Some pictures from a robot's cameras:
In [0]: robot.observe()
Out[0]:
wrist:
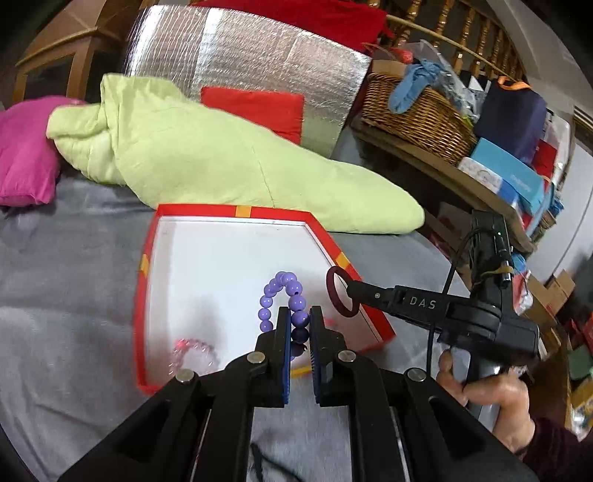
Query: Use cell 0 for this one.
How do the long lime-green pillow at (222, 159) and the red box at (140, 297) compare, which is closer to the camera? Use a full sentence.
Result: Looking at the long lime-green pillow at (222, 159) and the red box at (140, 297), the camera sits closer to the red box.
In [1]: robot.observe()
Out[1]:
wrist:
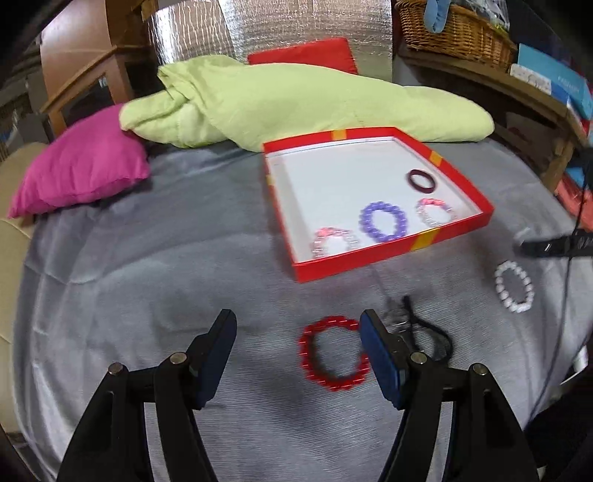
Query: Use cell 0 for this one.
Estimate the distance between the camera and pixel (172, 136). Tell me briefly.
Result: Measured from the camera, pixel (172, 136) is 275mm away.
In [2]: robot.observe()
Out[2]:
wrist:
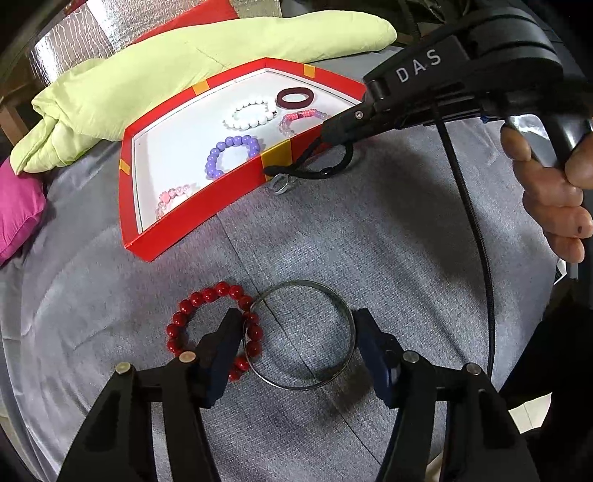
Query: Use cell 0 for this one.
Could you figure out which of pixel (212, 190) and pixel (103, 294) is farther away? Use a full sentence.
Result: Seen from the camera, of pixel (212, 190) and pixel (103, 294) the further one is pixel (212, 190).
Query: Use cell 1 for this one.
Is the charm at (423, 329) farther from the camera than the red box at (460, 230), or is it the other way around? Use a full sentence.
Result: Of the charm at (423, 329) and the red box at (460, 230), the more remote from the camera is the red box.
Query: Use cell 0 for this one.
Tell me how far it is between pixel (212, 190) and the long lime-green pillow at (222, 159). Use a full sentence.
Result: Measured point to point, pixel (212, 190) and the long lime-green pillow at (222, 159) are 52mm apart.
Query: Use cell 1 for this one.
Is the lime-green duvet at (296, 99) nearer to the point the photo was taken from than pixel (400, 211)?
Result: No.
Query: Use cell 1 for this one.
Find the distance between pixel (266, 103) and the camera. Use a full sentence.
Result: By my estimate, pixel (266, 103) is 326mm from the camera.
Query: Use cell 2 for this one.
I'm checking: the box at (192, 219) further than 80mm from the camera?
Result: Yes.
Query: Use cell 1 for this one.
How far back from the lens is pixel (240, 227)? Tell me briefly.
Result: The camera sees pixel (240, 227) at a depth of 267mm.
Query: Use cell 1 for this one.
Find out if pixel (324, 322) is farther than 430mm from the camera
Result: No.
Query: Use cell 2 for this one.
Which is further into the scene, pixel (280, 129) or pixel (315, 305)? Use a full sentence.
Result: Of the pair pixel (280, 129) and pixel (315, 305), the one farther out is pixel (280, 129).
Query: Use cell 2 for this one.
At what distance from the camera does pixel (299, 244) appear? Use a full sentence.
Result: Seen from the camera, pixel (299, 244) lies at a depth of 144mm.
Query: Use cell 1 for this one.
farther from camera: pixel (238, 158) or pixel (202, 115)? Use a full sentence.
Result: From the camera's viewpoint, the farther of pixel (238, 158) and pixel (202, 115) is pixel (238, 158).
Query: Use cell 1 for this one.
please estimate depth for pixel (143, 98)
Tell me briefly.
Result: Pixel (143, 98) has a depth from the camera of 298mm.
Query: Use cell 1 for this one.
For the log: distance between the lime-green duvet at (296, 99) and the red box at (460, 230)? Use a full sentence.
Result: The real-world distance between the lime-green duvet at (296, 99) and the red box at (460, 230) is approximately 331mm.
